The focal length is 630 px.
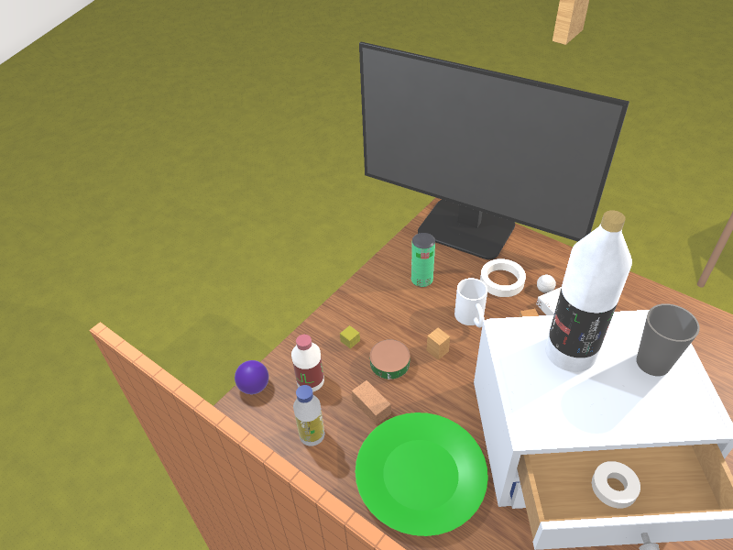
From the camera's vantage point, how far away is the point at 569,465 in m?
1.05

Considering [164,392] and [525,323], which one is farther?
[525,323]

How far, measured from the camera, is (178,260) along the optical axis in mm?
2758

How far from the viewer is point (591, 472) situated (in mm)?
1044

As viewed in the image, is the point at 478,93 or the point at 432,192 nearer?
the point at 478,93

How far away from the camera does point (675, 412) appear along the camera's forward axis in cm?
101.6

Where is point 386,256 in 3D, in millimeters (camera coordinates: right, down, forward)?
(50, -47, 1583)

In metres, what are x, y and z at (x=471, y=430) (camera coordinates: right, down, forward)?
(0.206, 0.305, 1.229)

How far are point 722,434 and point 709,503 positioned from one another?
0.381ft

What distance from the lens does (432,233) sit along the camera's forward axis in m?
1.62

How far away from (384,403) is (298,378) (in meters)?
0.19

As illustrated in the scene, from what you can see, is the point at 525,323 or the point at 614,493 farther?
the point at 525,323

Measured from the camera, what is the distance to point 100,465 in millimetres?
2078

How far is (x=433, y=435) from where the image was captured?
1.21 meters

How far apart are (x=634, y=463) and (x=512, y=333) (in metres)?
0.29

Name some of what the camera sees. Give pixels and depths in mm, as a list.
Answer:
- mug [471, 307]: 1372 mm
- block [438, 343]: 1317 mm
- ball [546, 283]: 1447 mm

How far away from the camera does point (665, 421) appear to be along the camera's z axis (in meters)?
1.01

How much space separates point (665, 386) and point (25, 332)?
235.9 cm
